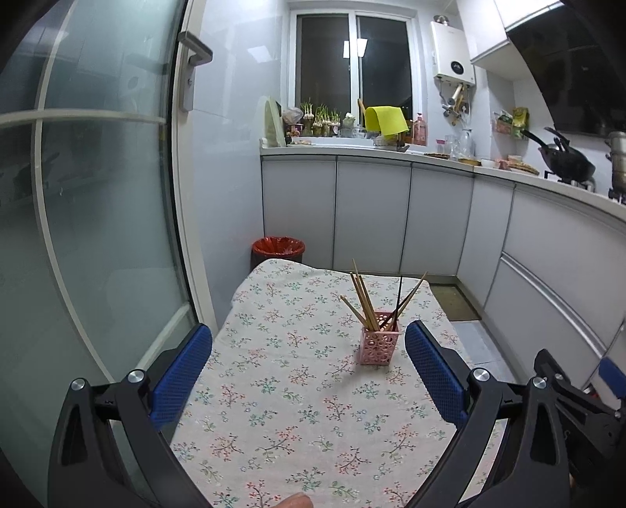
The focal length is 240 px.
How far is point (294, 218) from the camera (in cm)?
129.6
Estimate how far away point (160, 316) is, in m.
0.361
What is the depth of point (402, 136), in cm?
145.7
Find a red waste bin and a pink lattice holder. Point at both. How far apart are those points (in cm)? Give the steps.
Red waste bin: at (268, 244), depth ≈ 124.1 cm
Pink lattice holder: at (376, 348), depth ≈ 45.5 cm
Difference across the image ≈ 43.3 cm
Depth difference = 124.1 - 45.5 = 78.6 cm
Distance = √(difference across the image² + depth difference²) = √(43.3² + 78.6²) = 89.7 cm
